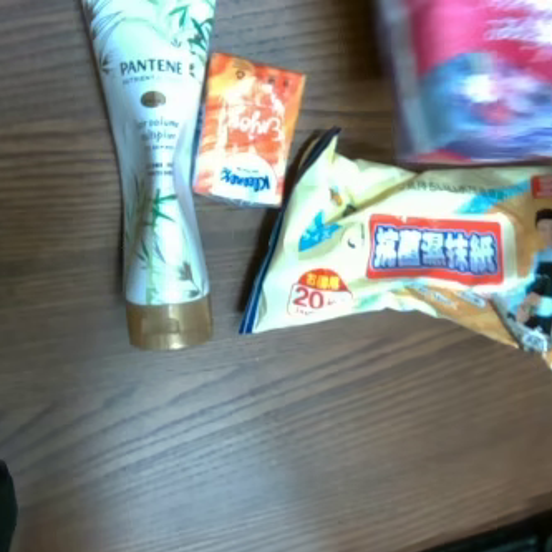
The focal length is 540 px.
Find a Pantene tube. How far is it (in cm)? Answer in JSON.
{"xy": [150, 35], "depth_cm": 26.0}
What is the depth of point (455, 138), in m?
0.27
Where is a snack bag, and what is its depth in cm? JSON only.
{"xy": [445, 242], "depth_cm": 33.0}
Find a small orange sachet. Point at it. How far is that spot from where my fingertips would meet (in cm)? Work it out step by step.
Where the fingertips would meet: at (281, 490), depth ≈ 9.5 cm
Small orange sachet: at (254, 90), depth ≈ 28.9 cm
Ahead = object depth - fingertip depth = 28.9 - 9.5 = 19.4 cm
Right of the fingertips ≈ -1.7 cm
Down from the fingertips ≈ -14.6 cm
Total distance = √(ahead² + right² + down²) = √(19.4² + (-1.7)² + (-14.6)²) = 24.3 cm
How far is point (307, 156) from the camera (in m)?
0.32
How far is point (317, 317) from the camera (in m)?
0.35
